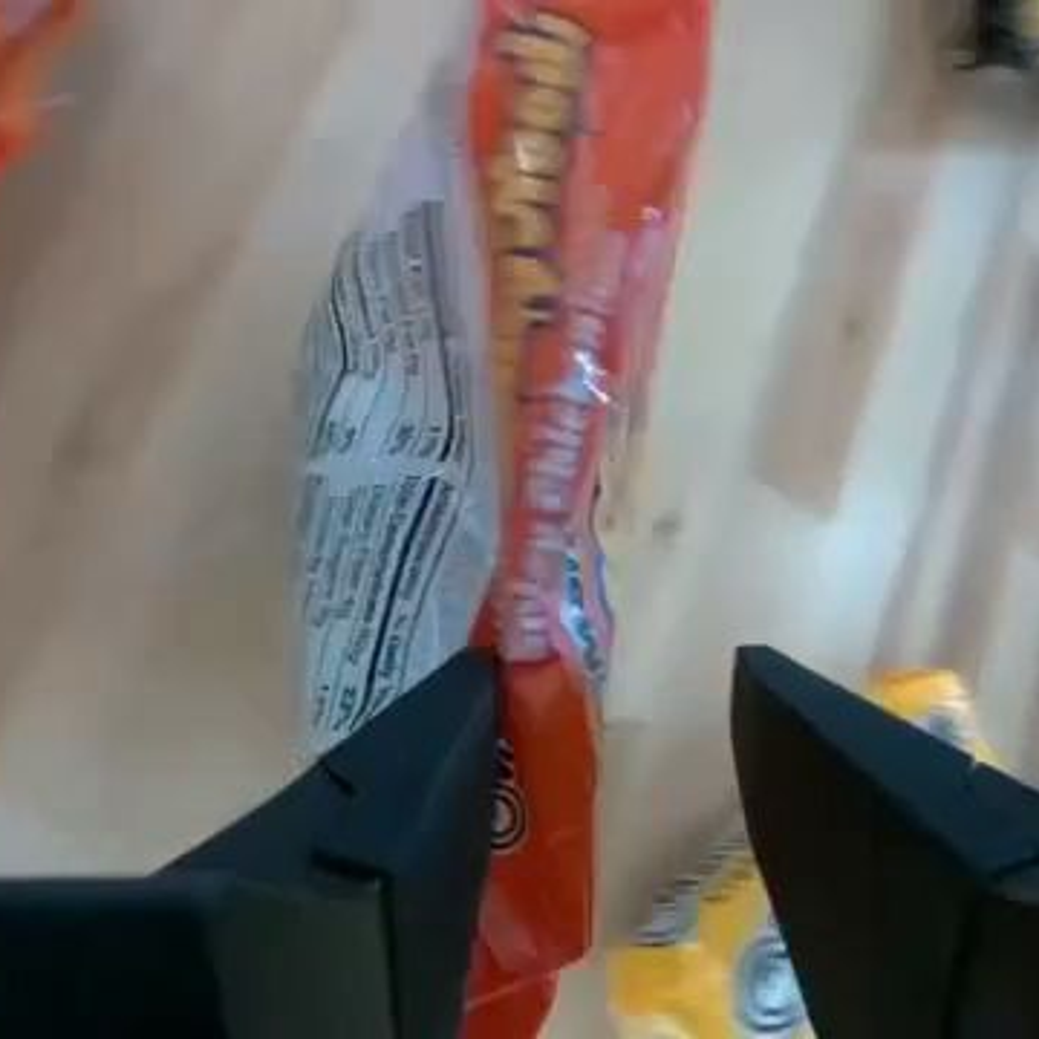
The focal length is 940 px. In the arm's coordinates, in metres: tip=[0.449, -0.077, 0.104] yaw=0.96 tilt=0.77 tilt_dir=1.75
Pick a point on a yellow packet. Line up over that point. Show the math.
Yellow packet: pixel (702, 976)
Spot straight below the gripper: (306, 690)
Gap right in the image ≈ 0.077 m
Gap up in the image ≈ -0.059 m
Image right, in the arm's axes = (cos(yaw), sin(yaw)) = (cos(0.96), sin(0.96)) = (0.574, 0.819)
Image up, in the arm's axes = (-sin(yaw), cos(yaw)) = (-0.819, 0.574)
Move = gap right * image right + gap up * image up = 0.077 * (0.574, 0.819) + (-0.059) * (-0.819, 0.574) = (0.093, 0.029) m
New position = tip + move = (0.449, -0.077) + (0.093, 0.029) = (0.542, -0.048) m
Distance to move = sqrt(0.093^2 + 0.029^2) = 0.097 m
Lined up before moving (within 0.02 m)? 0.097 >= 0.02, so no
